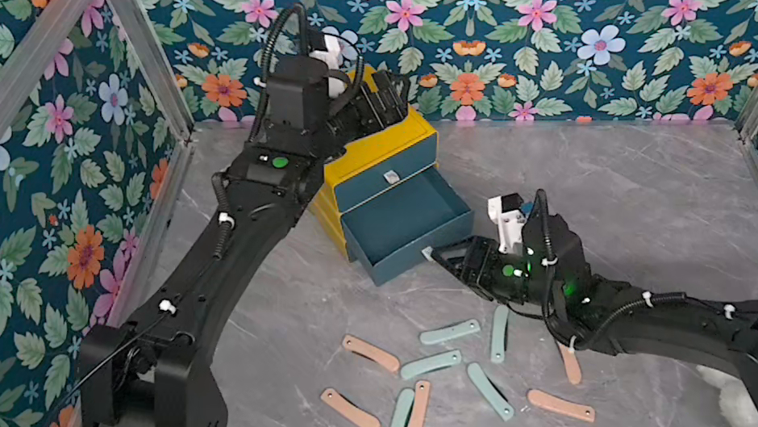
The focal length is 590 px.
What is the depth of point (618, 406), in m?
0.870
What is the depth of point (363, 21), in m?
1.075
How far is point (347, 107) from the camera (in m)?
0.717
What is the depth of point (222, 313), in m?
0.504
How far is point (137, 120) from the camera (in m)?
1.110
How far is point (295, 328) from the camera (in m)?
0.946
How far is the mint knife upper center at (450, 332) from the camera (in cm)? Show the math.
Opposite edges: (421, 339), (480, 324)
Real size ≈ 9.6 cm
Size in pixels = √((480 − 421)² + (339 − 324)²) = 61 px
Distance from the camera = focal length × real size / size in pixels = 590 × 9.6 / 61 = 92.9 cm
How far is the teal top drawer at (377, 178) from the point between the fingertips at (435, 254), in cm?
14.2
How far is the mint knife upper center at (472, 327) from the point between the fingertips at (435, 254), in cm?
16.1
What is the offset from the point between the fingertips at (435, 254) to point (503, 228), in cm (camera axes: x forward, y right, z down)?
-4.7, 9.3, -4.2
